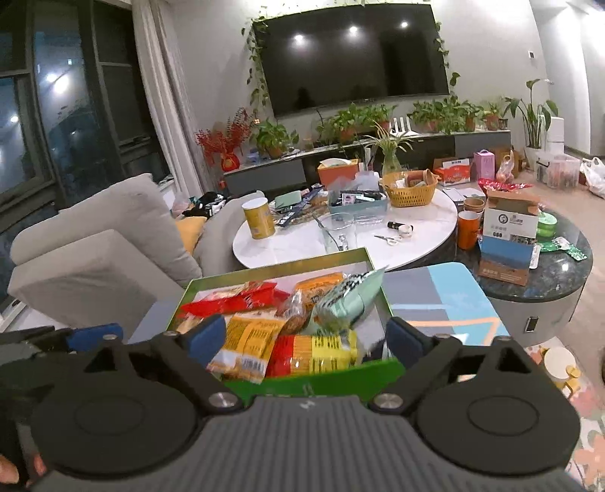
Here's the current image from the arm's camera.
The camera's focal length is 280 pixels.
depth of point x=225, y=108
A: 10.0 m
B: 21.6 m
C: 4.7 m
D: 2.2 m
D
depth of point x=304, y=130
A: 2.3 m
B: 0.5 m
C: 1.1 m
A
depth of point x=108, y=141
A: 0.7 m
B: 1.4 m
B
